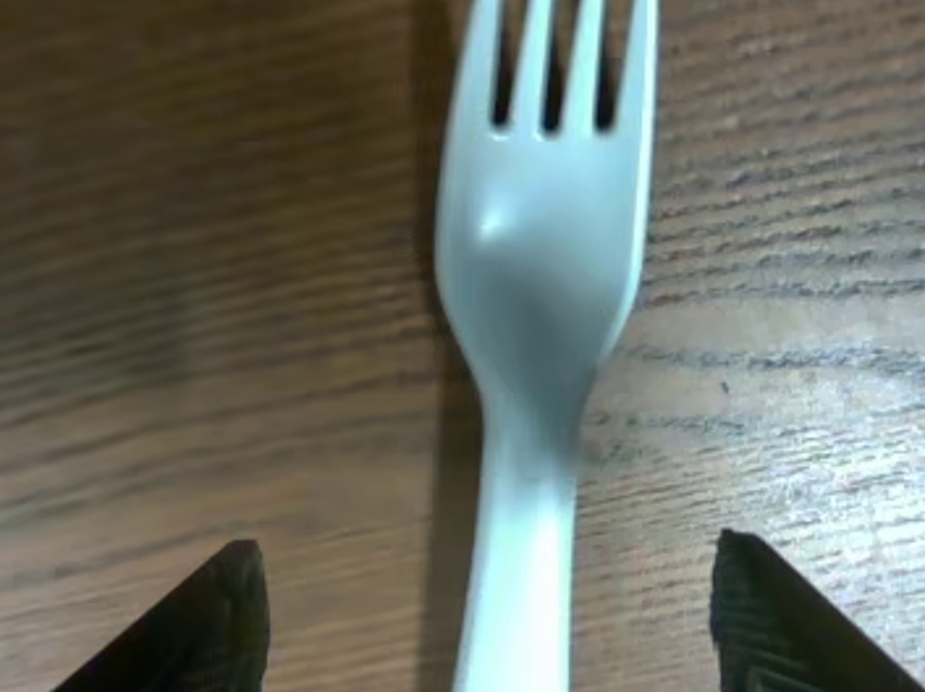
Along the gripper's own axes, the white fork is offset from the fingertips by 0.9 cm to the right, 3.7 cm up and 2.8 cm forward.
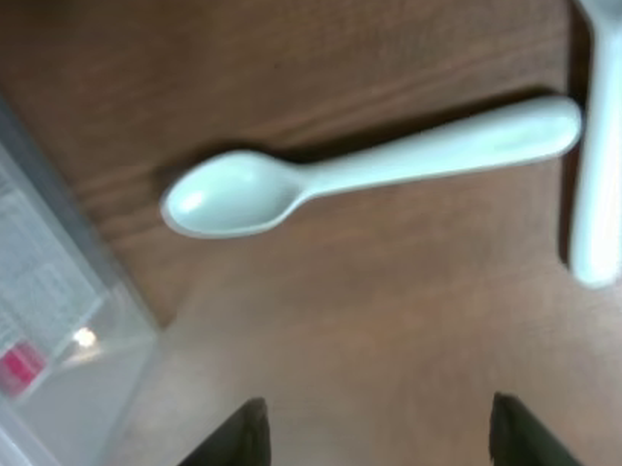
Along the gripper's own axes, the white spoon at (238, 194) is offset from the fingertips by 5.3 cm to the left, 0.6 cm up and 12.0 cm forward.
